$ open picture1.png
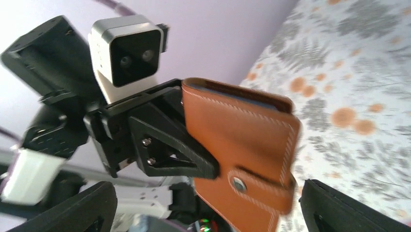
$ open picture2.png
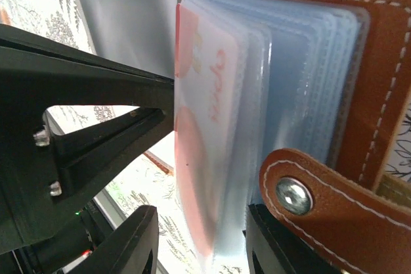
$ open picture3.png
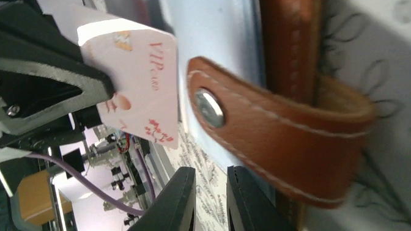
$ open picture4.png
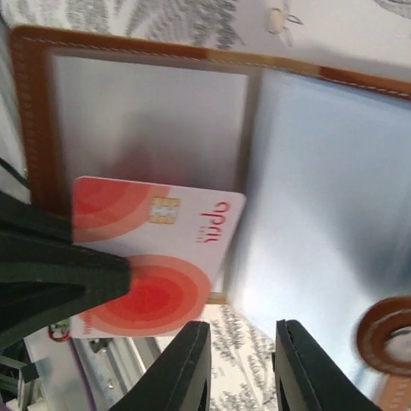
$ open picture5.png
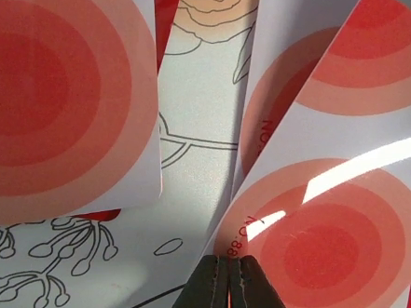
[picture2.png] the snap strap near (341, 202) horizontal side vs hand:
Right.
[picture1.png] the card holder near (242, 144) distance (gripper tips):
36 millimetres.
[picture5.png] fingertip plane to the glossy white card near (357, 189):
13 millimetres.
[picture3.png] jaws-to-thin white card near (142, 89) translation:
39 millimetres left, 11 millimetres up, 51 millimetres forward.
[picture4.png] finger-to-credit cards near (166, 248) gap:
51 millimetres.
